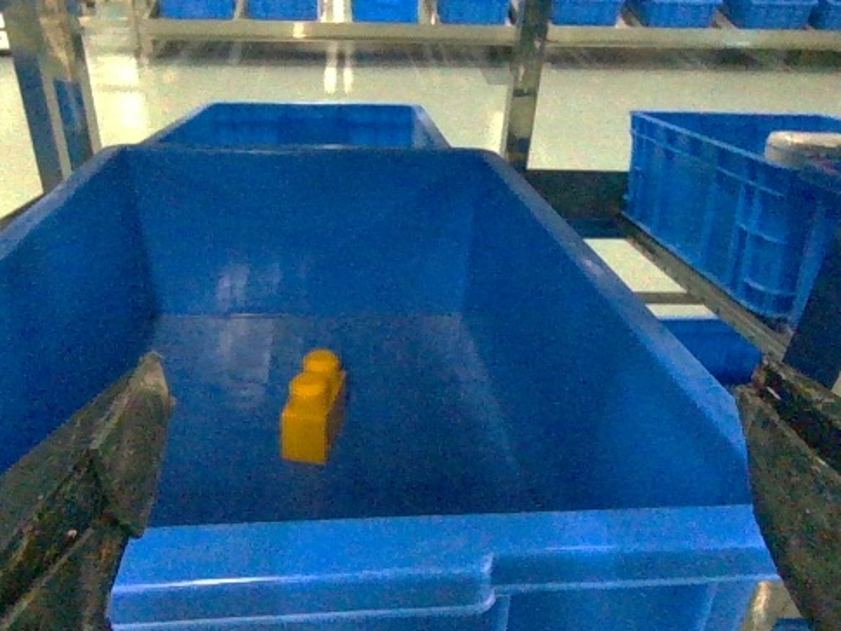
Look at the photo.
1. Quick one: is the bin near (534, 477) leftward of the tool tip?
no
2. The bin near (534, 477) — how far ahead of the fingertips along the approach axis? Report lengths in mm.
about 245 millimeters
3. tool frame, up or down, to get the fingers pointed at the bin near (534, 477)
down
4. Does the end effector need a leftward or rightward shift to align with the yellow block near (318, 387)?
left
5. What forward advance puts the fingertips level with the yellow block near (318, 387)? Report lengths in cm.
about 28.3 centimeters
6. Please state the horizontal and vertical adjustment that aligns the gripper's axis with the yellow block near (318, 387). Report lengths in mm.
left by 54 millimeters, down by 262 millimeters
